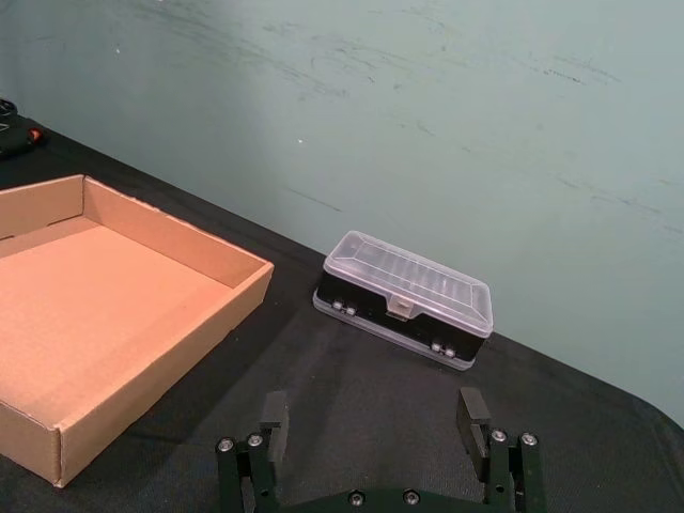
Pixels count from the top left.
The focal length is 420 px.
The camera sees the surface at (627, 477) at a depth of 0.323 metres.
Along the camera's viewing axis, the surface at (586, 359) is 0.686 metres out.
Between the surface at (224, 293) and the surface at (373, 158), the lens is nearest to the surface at (224, 293).
The distance separating the surface at (224, 293) and the surface at (620, 187) is roughly 0.552 metres.
In camera coordinates, the surface at (620, 187) has a depth of 0.583 metres.
The camera sees the surface at (82, 463) at a depth of 0.200 metres.
From where the picture was taken, the surface at (420, 245) is about 0.716 metres away.
